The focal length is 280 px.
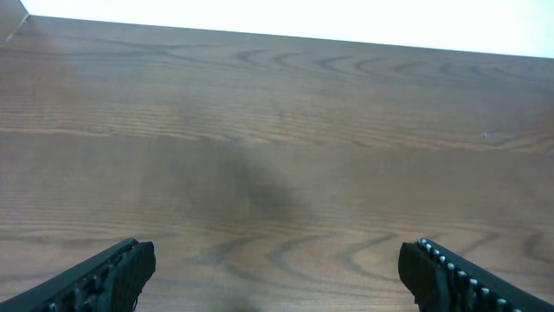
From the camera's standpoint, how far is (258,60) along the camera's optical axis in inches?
26.58

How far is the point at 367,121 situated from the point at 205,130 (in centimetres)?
34.0

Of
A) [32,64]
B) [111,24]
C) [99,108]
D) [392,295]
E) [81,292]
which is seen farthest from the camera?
[111,24]

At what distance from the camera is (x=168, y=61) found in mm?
639

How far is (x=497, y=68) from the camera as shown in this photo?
2.533 feet

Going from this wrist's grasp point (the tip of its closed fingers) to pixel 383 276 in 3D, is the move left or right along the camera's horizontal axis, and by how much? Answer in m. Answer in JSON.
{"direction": "right", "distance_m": 0.164}

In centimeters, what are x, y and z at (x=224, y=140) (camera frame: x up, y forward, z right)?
(3.0, 53.9, -10.4)

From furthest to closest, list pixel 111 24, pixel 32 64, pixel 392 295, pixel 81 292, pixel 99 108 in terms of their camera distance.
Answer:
pixel 111 24 > pixel 32 64 > pixel 99 108 > pixel 392 295 > pixel 81 292

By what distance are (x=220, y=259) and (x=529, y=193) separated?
60.4cm

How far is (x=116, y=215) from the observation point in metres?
0.44

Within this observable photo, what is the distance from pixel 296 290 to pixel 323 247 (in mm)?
79

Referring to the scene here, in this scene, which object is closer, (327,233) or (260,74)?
(327,233)

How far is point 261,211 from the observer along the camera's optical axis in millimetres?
471

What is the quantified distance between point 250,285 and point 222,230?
0.09m

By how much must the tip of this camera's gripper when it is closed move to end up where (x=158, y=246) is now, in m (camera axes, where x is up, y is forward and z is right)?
(-0.102, 0.327, -0.181)

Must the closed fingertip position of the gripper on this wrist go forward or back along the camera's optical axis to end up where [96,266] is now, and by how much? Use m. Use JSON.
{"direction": "back", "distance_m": 0.024}

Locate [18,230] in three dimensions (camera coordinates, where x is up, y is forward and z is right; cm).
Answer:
(-10.9, 41.2, -38.6)

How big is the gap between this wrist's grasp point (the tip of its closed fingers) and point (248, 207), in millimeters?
384

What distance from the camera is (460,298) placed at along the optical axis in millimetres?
66

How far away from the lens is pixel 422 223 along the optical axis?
49.2 centimetres

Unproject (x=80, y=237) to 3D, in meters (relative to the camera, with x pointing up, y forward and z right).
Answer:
(-0.122, 0.417, -0.298)

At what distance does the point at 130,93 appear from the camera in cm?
57.7

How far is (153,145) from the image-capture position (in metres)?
0.52

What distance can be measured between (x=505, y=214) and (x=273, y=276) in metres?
0.45

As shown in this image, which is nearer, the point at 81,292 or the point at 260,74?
the point at 81,292

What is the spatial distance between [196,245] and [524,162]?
0.68m

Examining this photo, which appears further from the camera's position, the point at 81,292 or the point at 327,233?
the point at 327,233
